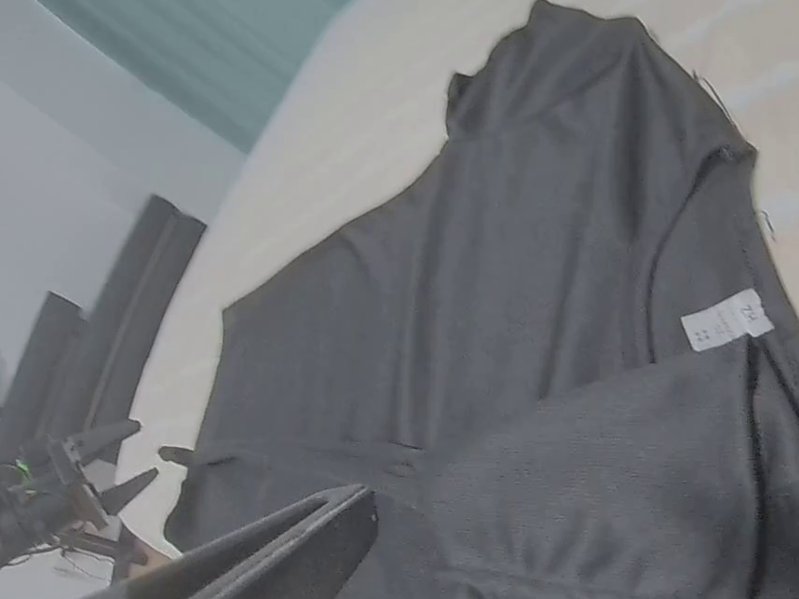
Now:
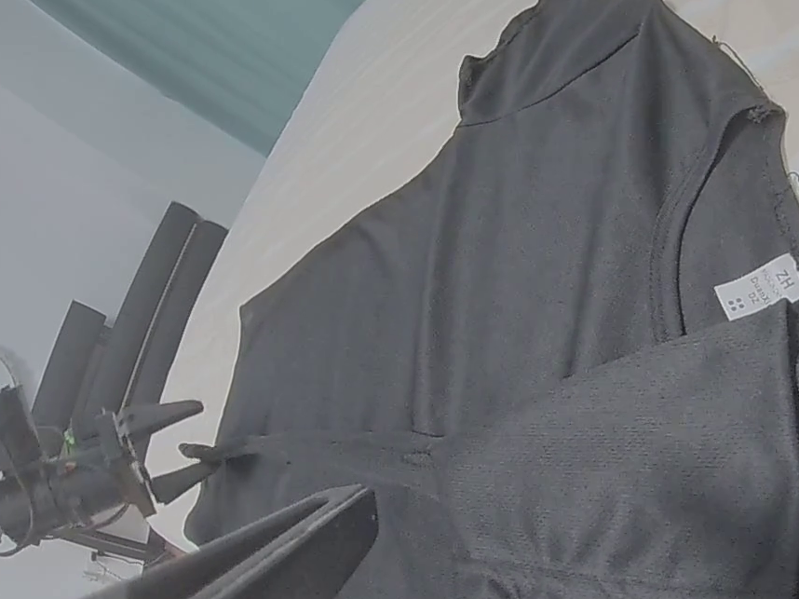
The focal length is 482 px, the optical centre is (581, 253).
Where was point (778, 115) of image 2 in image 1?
[750, 154]
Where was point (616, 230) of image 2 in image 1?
[592, 258]
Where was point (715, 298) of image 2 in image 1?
[682, 329]
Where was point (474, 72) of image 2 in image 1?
[461, 88]
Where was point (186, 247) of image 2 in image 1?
[163, 241]
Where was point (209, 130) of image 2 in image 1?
[191, 124]
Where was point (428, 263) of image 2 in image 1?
[411, 278]
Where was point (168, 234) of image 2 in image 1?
[146, 227]
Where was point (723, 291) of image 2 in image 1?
[689, 322]
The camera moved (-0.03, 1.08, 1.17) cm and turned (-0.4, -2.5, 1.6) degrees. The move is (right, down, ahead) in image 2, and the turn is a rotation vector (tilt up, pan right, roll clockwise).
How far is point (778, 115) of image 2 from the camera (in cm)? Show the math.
Match in image 1: (750, 154)
Lens distortion: too large to triangulate
Estimated depth ≈ 20.1 cm
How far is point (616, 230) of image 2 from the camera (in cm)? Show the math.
Match in image 1: (592, 258)
Lens distortion: small
Without the rotation = (592, 258) rotated by (0.4, 2.5, -1.6) degrees = (613, 254)
Shift in y = 254 - 230 = 24 px
Pixels from centre = 254 - 253 = 1 px
Depth = (focal length * move down - pixels from centre * move ahead) / shift = (482 * 1.08 - 1 * 1.17) / 24 = (520.56 - 1.17) / 24 = 519.39 / 24 = 21.6 cm
